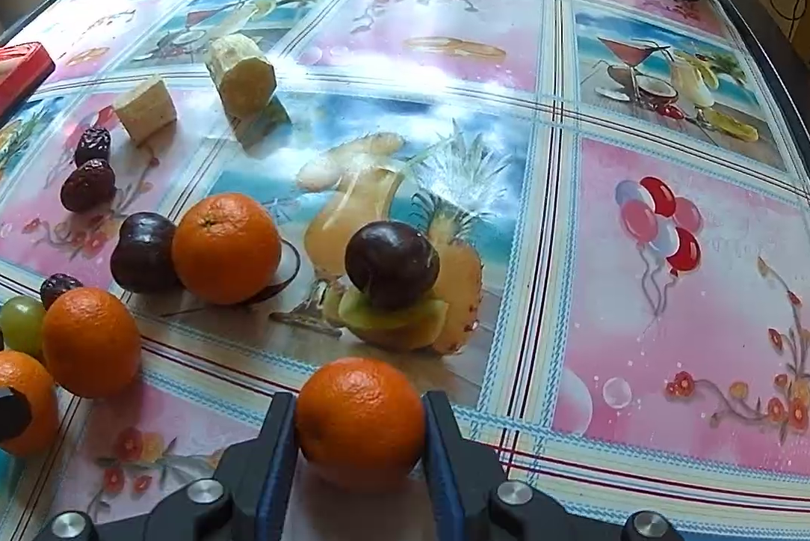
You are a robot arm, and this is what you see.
The small round fruit @ (x=392, y=263) — how wide is it in reality? 0.025 metres
So how far away from us is the green grape @ (x=19, y=320) in this picture? 0.145 metres
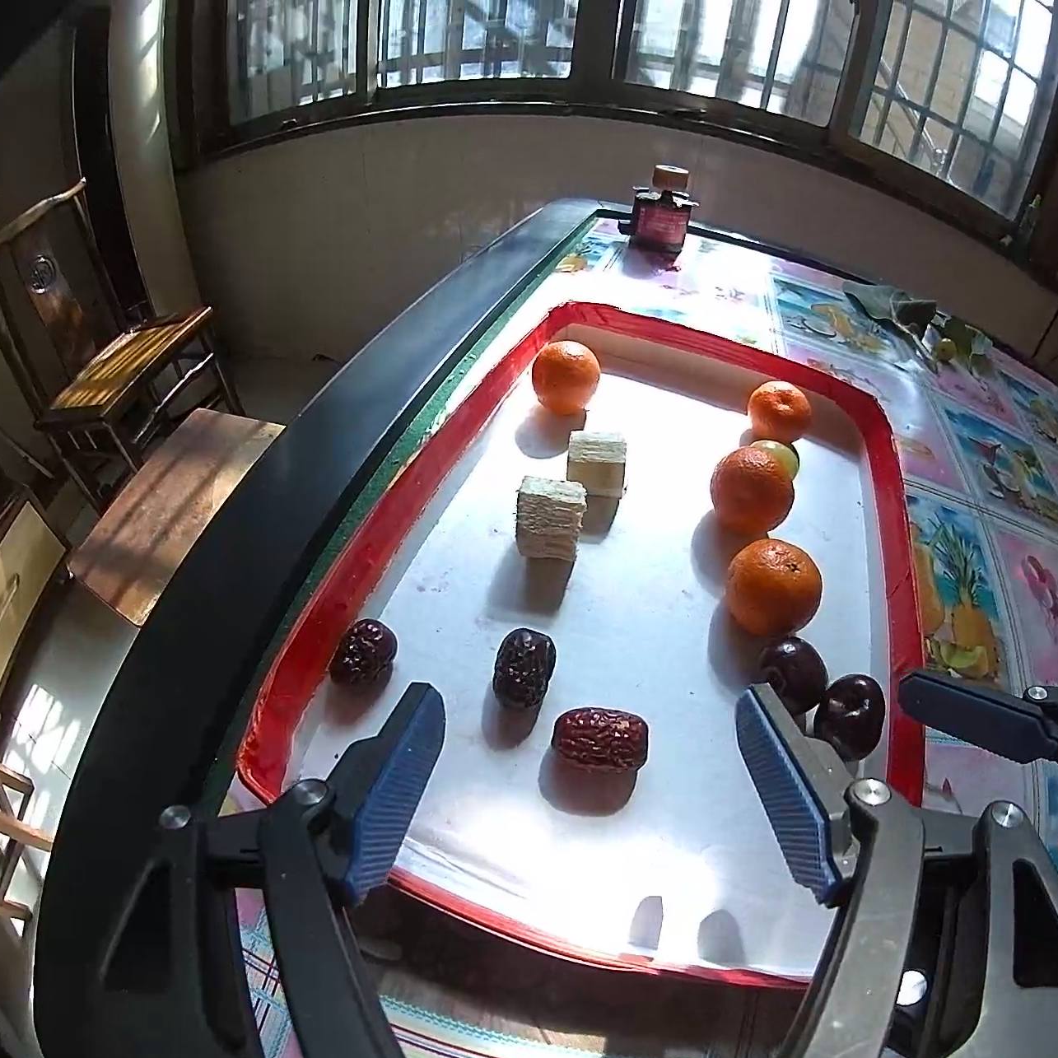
So how far away from us is the red-rimmed tray @ (x=667, y=878) in this picture? 0.134 metres
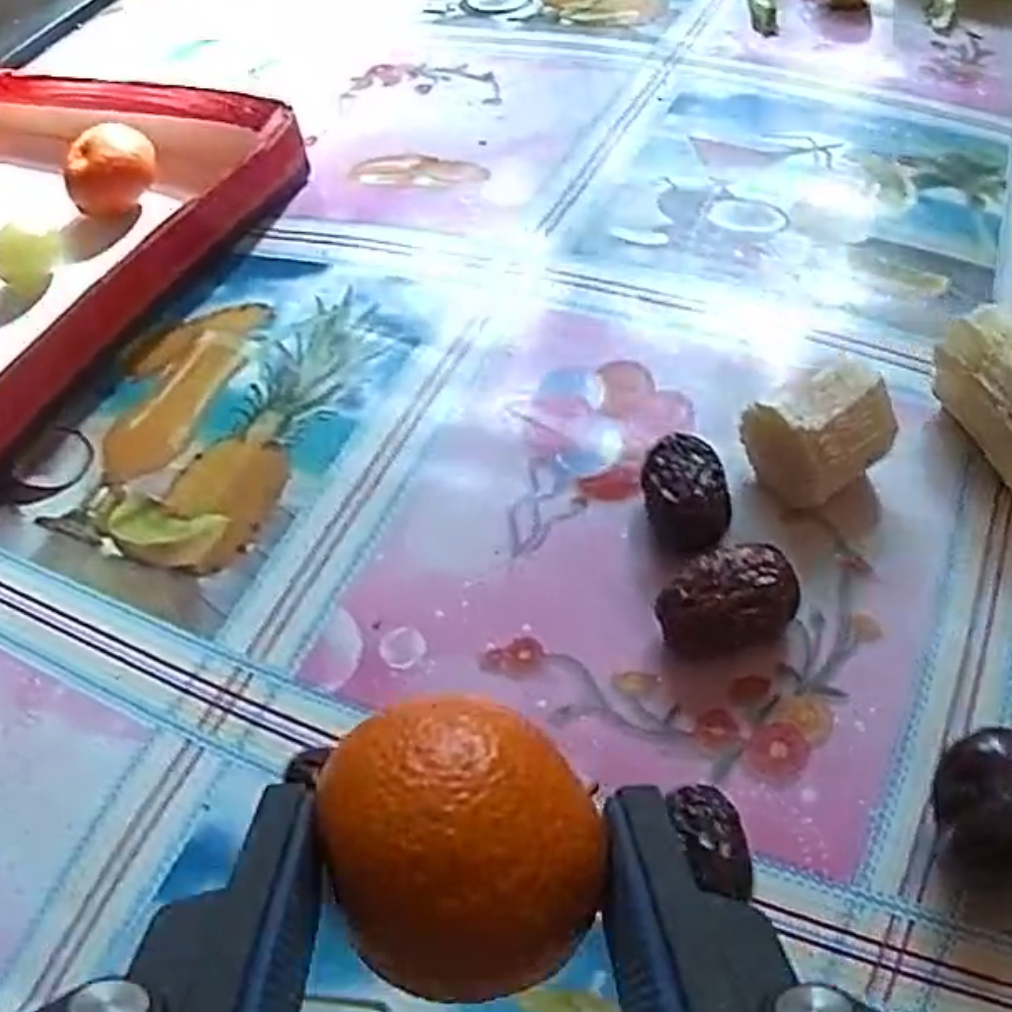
So how far away from us is the orange @ (x=460, y=836) in this picture? 0.103 metres
